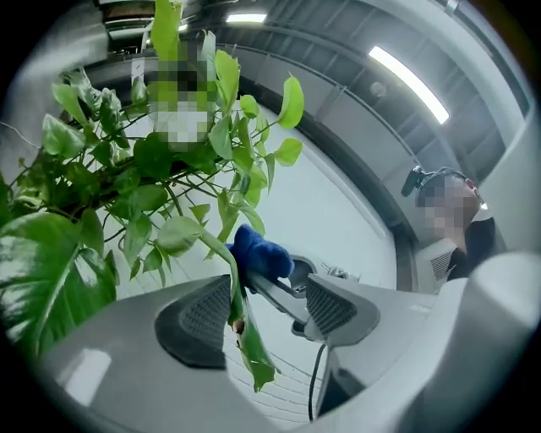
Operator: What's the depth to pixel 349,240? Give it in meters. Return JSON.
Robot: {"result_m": 1.039}
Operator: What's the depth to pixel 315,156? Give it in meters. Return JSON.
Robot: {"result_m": 1.459}
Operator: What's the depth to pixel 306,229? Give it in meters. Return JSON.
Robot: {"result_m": 0.870}
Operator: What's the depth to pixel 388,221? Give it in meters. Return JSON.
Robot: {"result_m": 1.820}
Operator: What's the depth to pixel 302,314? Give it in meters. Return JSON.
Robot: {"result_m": 0.127}
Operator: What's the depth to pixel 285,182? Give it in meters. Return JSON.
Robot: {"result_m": 1.033}
